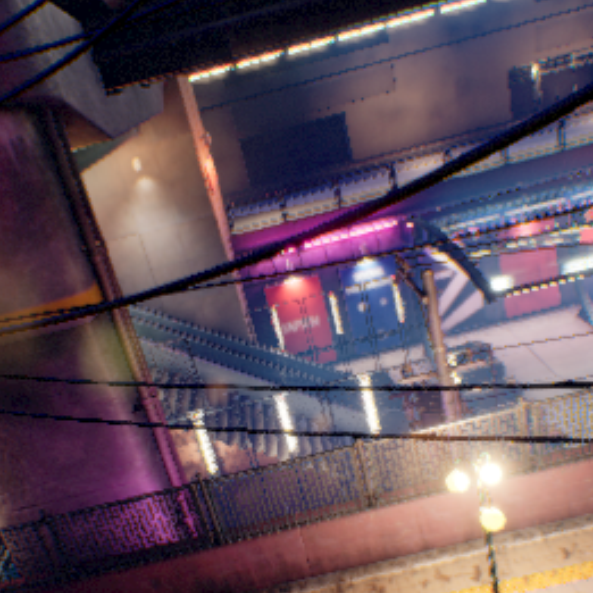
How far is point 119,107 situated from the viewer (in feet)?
51.4

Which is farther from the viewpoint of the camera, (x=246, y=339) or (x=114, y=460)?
(x=246, y=339)

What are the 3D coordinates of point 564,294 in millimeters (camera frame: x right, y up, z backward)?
(12621, -163, -35090)

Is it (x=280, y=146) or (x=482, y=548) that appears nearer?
(x=482, y=548)

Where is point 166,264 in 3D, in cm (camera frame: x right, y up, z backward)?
(-512, 104, -2901)

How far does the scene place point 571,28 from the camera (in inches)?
2065

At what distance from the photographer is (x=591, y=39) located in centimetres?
5266

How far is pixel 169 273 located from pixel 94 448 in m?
17.3

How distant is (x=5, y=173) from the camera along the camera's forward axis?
1089 cm

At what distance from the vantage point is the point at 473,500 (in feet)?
36.5

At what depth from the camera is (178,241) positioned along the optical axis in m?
28.8

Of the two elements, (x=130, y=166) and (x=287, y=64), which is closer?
(x=130, y=166)

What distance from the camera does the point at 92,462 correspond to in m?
12.3

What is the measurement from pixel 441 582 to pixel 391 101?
4552 cm

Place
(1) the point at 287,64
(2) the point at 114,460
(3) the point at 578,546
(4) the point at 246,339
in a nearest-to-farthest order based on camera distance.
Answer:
(3) the point at 578,546 < (2) the point at 114,460 < (4) the point at 246,339 < (1) the point at 287,64

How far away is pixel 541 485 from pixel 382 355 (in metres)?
23.8

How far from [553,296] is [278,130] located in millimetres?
24719

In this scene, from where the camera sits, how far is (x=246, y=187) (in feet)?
175

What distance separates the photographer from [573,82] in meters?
55.2

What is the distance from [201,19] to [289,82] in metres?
38.3

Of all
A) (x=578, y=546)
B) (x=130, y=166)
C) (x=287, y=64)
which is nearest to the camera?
(x=578, y=546)

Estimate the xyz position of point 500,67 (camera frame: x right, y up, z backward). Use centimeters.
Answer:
(1371, 1490, -5247)

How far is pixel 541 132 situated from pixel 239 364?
28.8 meters
